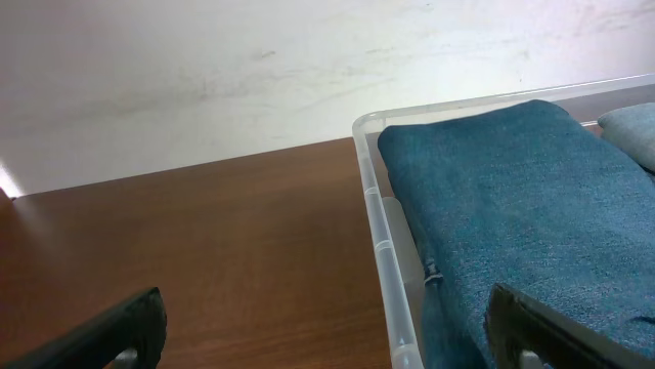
Q: In the left-right direction, how far is the denim near <626, 123> from the fingers (millimeters)?
A: right: 239
Q: Give the lateral move that would center the gripper on the dark blue garment near <526, 198>. Answer in millimeters.
A: right: 123
Q: Is the container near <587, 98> located at the right of the gripper, in this picture? (Y/N)
A: Y
Q: How far past the fingertips, in the pointing direction, is the container (millimeters)? Digits only.
A: 250
Q: Depth to the dark blue garment near <526, 198>, please. Answer in millimeters. Digits only.
A: 204
Q: Along the gripper's pointing direction, how far is the fingertip plane from the denim near <626, 123> (millimeters)? Digits only.
A: 188
